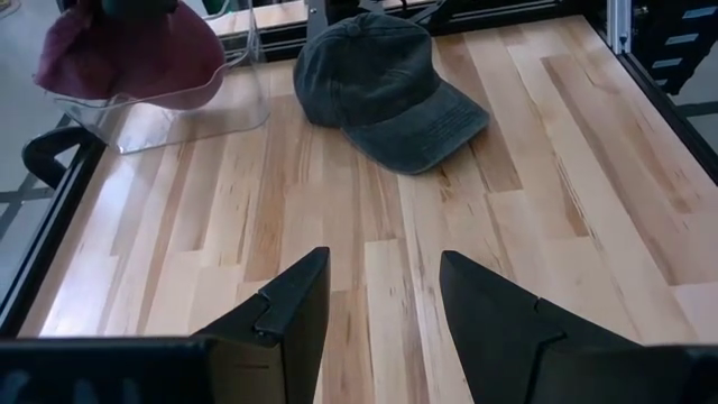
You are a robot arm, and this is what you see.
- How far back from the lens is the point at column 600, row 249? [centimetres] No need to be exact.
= 34
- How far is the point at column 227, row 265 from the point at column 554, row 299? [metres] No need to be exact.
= 0.32
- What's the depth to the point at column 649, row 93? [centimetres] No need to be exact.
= 45
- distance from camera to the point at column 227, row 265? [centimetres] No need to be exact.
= 39
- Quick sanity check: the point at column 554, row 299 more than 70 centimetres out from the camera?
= Nope.
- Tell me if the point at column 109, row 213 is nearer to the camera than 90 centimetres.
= Yep.
